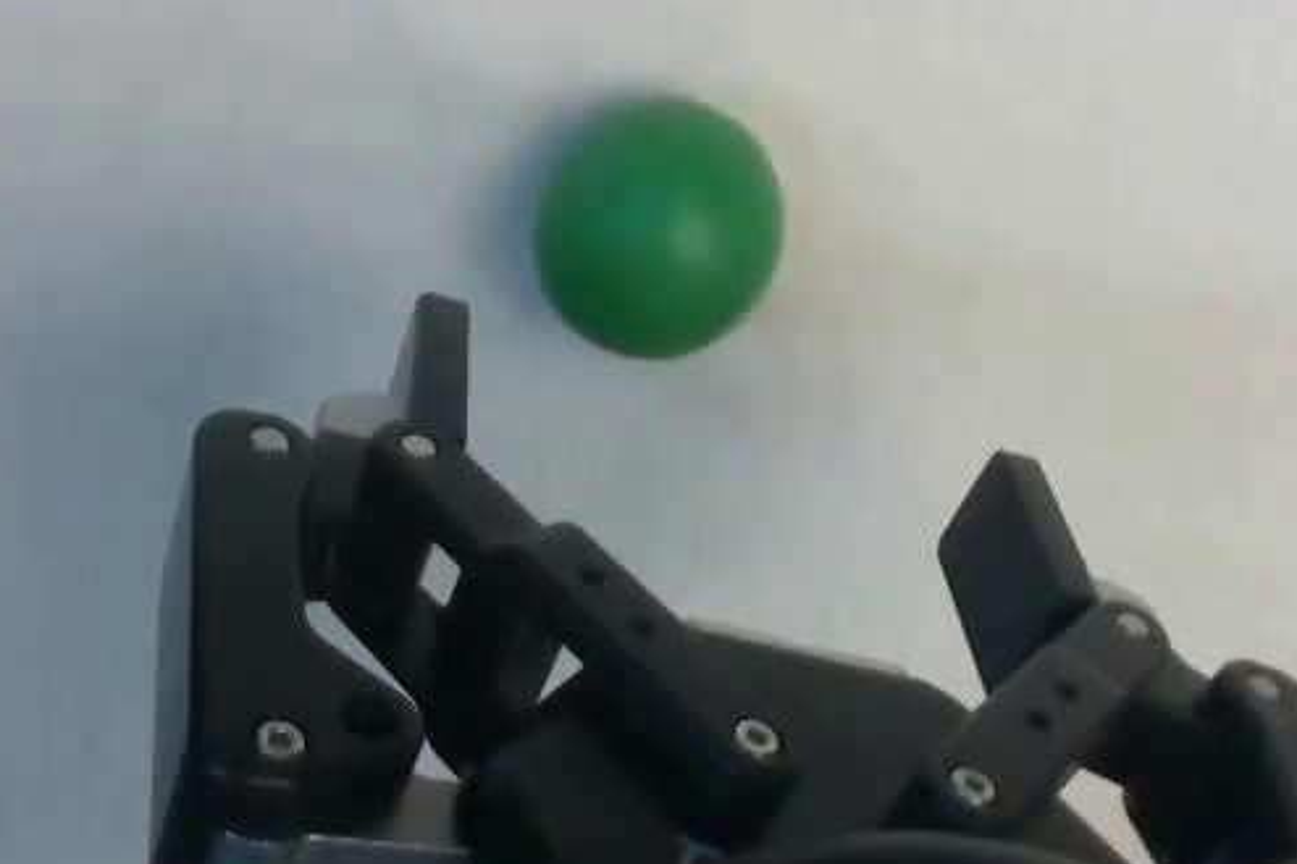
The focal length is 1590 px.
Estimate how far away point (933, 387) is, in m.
0.33
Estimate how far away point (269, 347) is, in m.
0.32
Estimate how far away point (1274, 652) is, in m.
0.37
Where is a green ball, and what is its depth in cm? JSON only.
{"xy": [662, 200], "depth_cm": 26.0}
